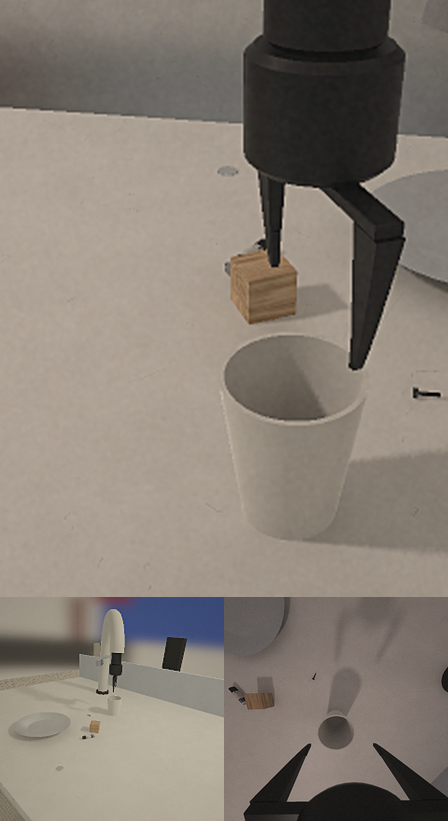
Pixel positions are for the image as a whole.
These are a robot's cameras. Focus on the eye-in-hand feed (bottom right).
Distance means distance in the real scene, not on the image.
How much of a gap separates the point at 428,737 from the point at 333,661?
383 millimetres

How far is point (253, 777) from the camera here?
293 mm

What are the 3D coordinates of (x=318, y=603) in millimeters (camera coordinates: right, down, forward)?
(-42, -248, 200)

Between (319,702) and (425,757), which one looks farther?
(425,757)

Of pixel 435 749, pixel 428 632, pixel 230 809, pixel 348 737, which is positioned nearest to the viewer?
pixel 348 737

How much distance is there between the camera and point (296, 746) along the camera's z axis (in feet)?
0.897

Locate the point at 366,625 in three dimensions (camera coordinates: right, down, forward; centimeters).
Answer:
(7.5, -20.6, 21.2)

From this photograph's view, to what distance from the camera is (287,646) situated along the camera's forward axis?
0.216 meters

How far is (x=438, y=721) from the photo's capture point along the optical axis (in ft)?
0.877

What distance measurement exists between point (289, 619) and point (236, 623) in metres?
0.121

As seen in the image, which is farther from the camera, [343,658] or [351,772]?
[351,772]

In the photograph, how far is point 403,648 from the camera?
0.733 ft

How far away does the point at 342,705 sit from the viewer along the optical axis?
250mm

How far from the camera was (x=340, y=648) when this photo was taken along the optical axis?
0.722 ft

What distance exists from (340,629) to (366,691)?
0.169 m

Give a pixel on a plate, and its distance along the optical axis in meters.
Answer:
[251,623], 0.202 meters

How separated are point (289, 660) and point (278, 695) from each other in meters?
0.100

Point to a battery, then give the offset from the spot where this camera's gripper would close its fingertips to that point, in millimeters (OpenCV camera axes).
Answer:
(238, 695), offset (-267, -89, 99)

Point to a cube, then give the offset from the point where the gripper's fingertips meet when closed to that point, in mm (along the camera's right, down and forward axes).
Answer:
(259, 700), offset (-193, -72, 78)

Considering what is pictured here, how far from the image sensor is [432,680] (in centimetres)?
24.2
